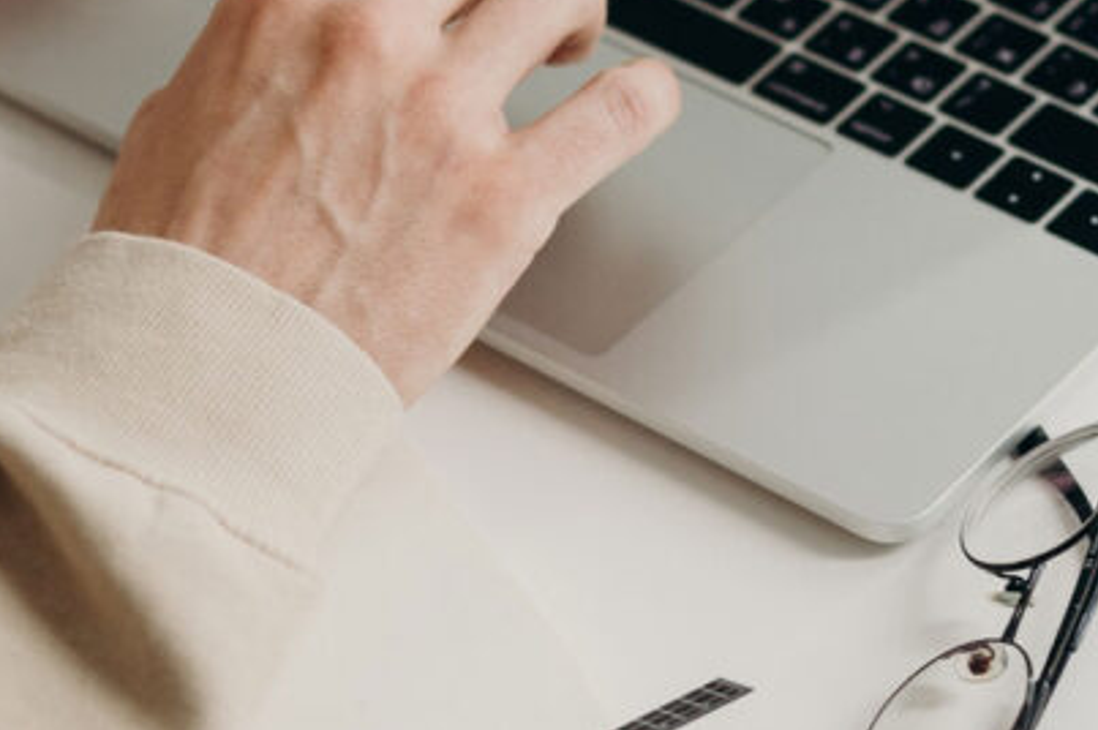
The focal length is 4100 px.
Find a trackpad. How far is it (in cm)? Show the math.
Pixel: (652, 211)
Edges: (516, 320), (769, 118)
Apparent size = √((769 - 516)² + (320 - 118)²) = 324 px
Actual size ≈ 6.8 cm
Distance = focal length × actual size / apparent size = 4100 × 6.8 / 324 = 86.0 cm
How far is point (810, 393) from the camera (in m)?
0.820
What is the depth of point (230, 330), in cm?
78.4
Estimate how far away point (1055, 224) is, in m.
0.852
